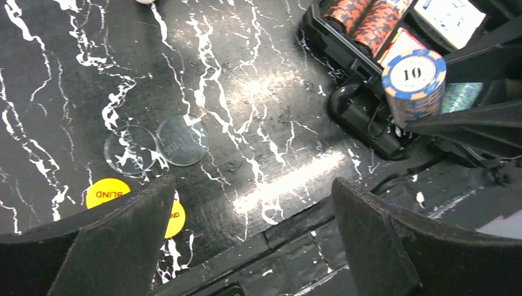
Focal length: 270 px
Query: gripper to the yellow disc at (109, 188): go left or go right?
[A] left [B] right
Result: A
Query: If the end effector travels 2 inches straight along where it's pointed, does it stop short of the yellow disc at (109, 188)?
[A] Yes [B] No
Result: A
